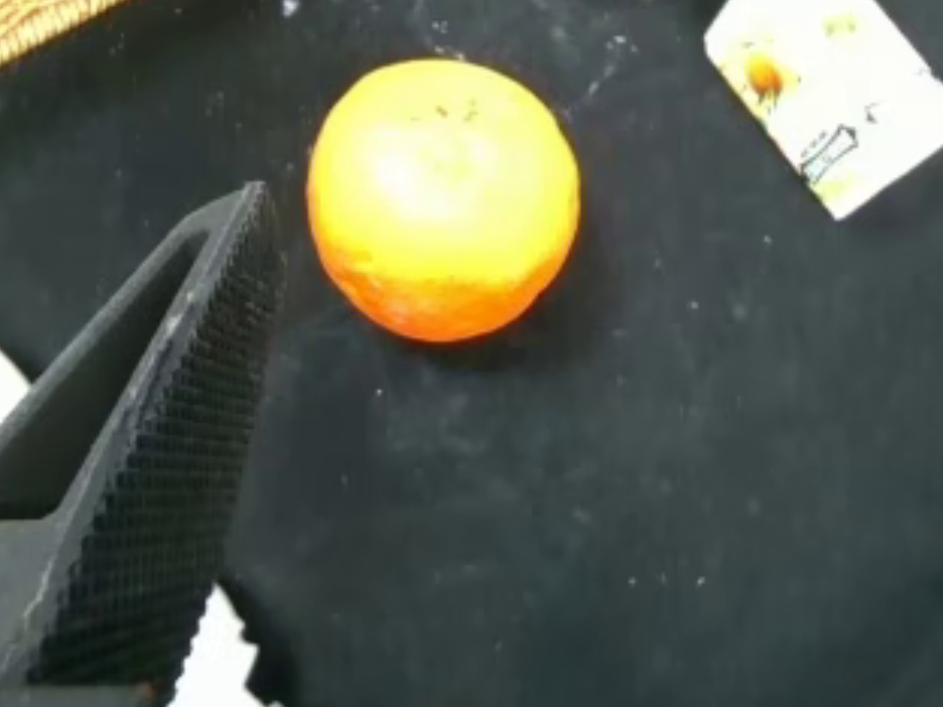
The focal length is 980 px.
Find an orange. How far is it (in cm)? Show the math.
Location: (442, 188)
Endpoints: (444, 61), (444, 339)
Size in pixels = 339 - 61 = 278 px
Actual size ≈ 7.1 cm
Distance = focal length * actual size / size in pixels = 980 * 7.1 / 278 = 25.0 cm
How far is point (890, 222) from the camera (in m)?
0.341
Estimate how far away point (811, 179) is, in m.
0.333
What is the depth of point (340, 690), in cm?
24.9
